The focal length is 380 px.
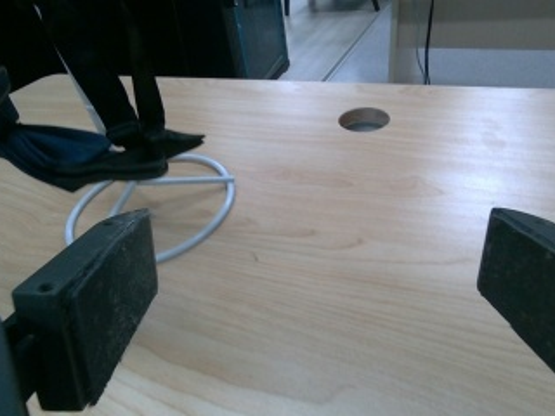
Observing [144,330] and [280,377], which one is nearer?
[280,377]

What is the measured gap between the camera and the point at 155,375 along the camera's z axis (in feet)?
0.652

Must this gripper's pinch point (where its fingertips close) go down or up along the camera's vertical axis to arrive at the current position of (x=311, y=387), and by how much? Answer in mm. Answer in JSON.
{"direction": "down", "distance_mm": 79}

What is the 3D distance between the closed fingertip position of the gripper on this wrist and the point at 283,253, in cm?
14.0

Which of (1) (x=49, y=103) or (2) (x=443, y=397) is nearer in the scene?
(2) (x=443, y=397)

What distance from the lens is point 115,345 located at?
78 millimetres

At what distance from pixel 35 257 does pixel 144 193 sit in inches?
3.65

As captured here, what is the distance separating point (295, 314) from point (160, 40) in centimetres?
141.2

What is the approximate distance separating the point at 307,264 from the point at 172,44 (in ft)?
4.433

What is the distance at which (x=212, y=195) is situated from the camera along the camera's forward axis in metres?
0.308

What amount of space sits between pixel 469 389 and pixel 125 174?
0.640 feet

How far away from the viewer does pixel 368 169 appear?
0.307 meters

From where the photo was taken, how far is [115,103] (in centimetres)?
18.8

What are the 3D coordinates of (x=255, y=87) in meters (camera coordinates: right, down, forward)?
(-0.027, -0.149, 0.465)

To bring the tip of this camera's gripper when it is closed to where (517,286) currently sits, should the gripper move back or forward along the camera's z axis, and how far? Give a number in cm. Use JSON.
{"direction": "back", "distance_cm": 3.0}

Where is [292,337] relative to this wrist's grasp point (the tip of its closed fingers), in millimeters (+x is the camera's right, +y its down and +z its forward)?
(-4, 61, 91)

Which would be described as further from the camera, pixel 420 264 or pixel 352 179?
pixel 352 179

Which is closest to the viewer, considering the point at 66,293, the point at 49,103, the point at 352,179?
the point at 66,293

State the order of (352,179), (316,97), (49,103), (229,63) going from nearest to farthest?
(352,179) → (316,97) → (49,103) → (229,63)

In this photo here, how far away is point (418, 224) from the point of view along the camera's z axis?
0.828ft

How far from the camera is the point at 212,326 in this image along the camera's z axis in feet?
0.708

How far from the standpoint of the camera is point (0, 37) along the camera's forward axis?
44.08 inches

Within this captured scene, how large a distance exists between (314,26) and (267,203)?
2.948m

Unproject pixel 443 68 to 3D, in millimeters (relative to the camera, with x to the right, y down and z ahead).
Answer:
(871, -735, 1952)

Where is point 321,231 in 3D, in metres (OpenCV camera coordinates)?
(0.031, 0.016, 0.261)

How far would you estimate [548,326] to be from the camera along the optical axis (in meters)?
0.074

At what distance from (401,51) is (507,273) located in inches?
61.31
